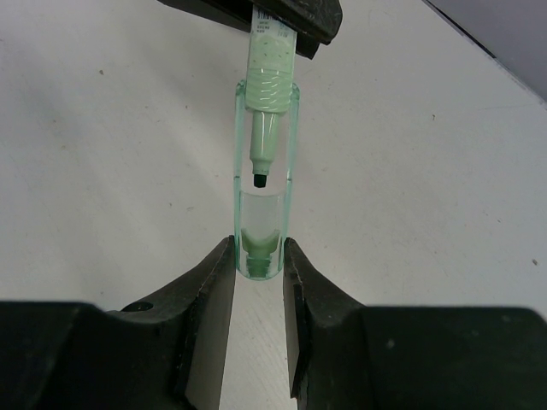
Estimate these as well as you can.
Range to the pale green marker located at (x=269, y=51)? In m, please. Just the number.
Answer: 0.131
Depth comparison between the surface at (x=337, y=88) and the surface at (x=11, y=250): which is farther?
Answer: surface at (x=337, y=88)
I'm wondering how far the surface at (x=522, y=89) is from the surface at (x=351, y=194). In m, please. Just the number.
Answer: 0.344
